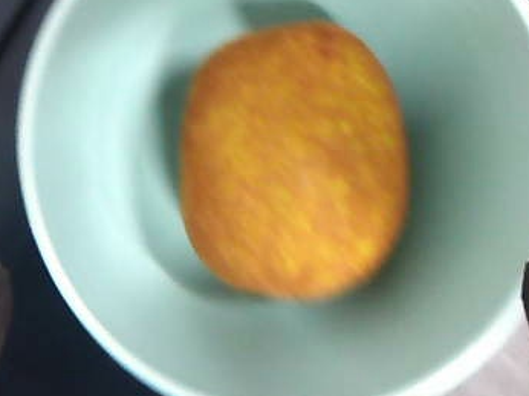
Question: From the tips of the fingers, how far is it to the dull round yellow fruit (meters)? Roughly is fine.
Answer: 0.05 meters

